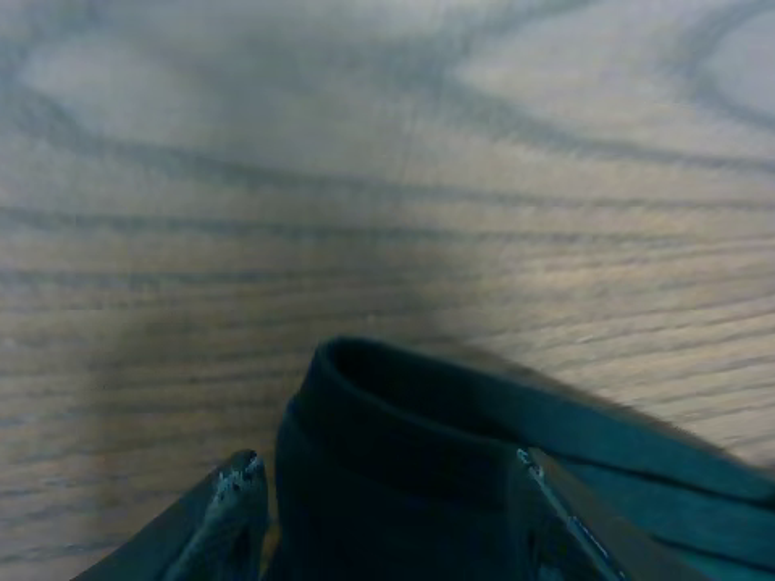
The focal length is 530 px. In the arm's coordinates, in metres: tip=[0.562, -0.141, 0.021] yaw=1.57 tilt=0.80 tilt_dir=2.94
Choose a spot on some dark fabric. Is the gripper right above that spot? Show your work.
Dark fabric: at (412, 501)
Where the gripper would land: (364, 475)
Offset right in the image ≈ 0.011 m
Offset up in the image ≈ -0.005 m
Image right, in the arm's axes = (cos(yaw), sin(yaw)) = (cos(1.57), sin(1.57)) = (0.001, 1.000)
Image up, in the arm's axes = (-sin(yaw), cos(yaw)) = (-1.000, 0.001)
Move = offset right × image right + offset up × image up = 0.011 × (0.001, 1.000) + (-0.005) × (-1.000, 0.001) = (0.005, 0.011) m
New position = tip + move = (0.562, -0.141) + (0.005, 0.011) = (0.567, -0.130) m
Distance to move = √(0.005² + 0.011²) = 0.012 m
Lined up (within 0.02 m)? 0.012 < 0.02, so yes
